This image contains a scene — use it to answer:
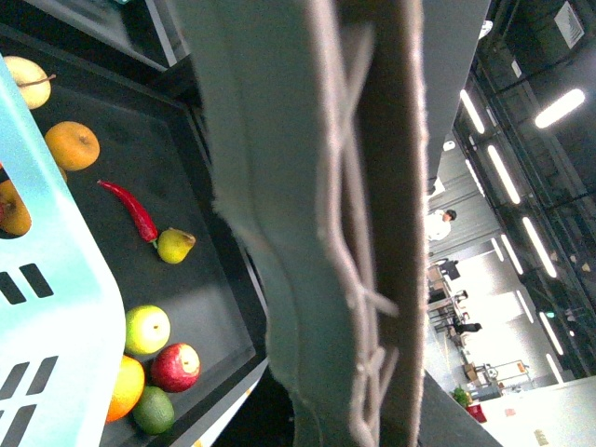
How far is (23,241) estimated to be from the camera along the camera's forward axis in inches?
8.38

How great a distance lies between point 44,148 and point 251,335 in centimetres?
76.1

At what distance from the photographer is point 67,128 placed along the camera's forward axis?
573 mm

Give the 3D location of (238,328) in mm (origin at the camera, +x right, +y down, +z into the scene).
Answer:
(-138, 235, 873)

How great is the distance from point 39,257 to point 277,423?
201 mm

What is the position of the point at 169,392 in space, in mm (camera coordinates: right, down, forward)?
(-204, 262, 589)

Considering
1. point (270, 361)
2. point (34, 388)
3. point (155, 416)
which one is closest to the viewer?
point (270, 361)

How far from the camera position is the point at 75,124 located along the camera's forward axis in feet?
1.938

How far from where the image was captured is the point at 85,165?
595 mm

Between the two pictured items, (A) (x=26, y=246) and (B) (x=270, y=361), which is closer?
(B) (x=270, y=361)

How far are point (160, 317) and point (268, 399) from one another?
584 millimetres

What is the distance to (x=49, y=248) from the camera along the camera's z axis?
0.674ft

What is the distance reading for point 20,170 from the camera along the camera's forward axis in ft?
0.649

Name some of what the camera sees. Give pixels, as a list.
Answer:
- handle (345, 265)

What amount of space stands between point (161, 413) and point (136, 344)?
10.8 centimetres

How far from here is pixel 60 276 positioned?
209mm

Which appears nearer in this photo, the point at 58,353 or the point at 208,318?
the point at 58,353

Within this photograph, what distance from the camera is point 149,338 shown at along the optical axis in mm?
571
